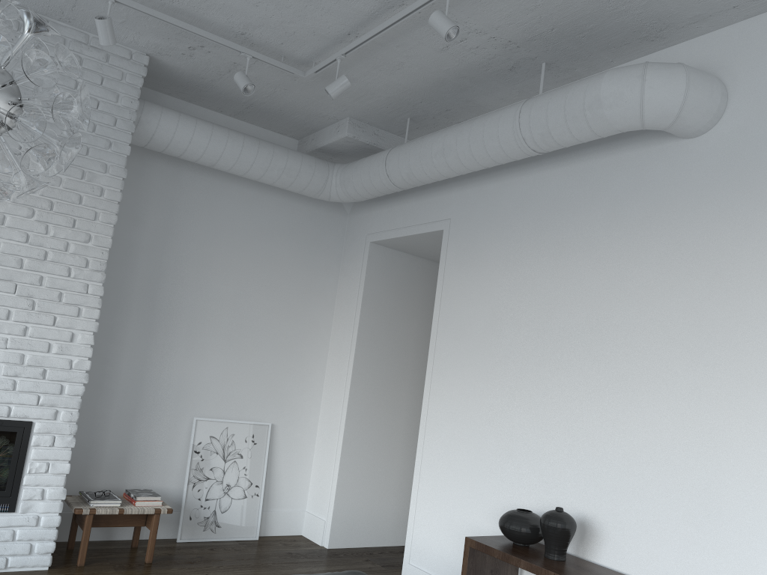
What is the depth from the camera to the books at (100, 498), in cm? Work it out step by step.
Edges: (83, 498), (119, 498)
Real size across the view: about 23.4 cm
Size in the image = 119 - 83 = 36 px
Focal length: about 660 px
Depth = focal length * real size / size in the image = 660 * 23.4 / 36 = 429.0 cm
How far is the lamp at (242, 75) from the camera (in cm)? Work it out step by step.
Edges: (245, 54), (250, 95)
Real size across the view: about 24.3 cm
Size in the image = sqrt((250 - 245)^2 + (95 - 54)^2) = 41 px
Depth = focal length * real size / size in the image = 660 * 24.3 / 41 = 391.2 cm
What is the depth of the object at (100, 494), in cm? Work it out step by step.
Edges: (86, 493), (110, 490)
Real size across the view: about 15.8 cm
Size in the image = sqrt((110 - 86)^2 + (493 - 490)^2) = 24 px
Depth = focal length * real size / size in the image = 660 * 15.8 / 24 = 434.5 cm
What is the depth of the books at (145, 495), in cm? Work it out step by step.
Edges: (125, 494), (159, 494)
Real size across the view: about 23.2 cm
Size in the image = 159 - 125 = 34 px
Depth = focal length * real size / size in the image = 660 * 23.2 / 34 = 450.4 cm
